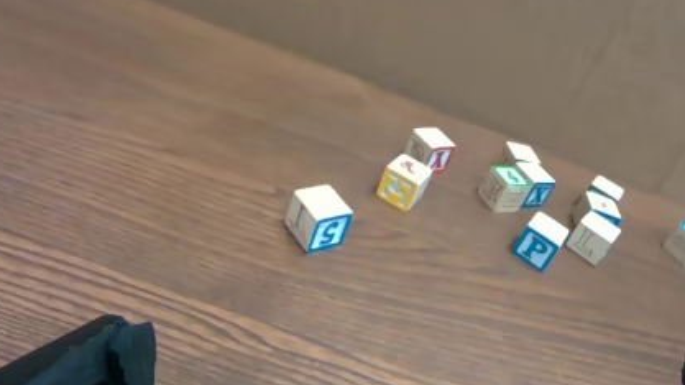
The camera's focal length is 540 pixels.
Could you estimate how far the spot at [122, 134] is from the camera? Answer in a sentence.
Along the camera's viewing axis, the spot at [122, 134] is 0.404 m out.

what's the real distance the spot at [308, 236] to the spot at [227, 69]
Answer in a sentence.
The spot at [308, 236] and the spot at [227, 69] sit about 0.252 m from each other.

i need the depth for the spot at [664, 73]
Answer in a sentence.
The estimated depth of the spot at [664, 73] from the camera is 0.543 m.

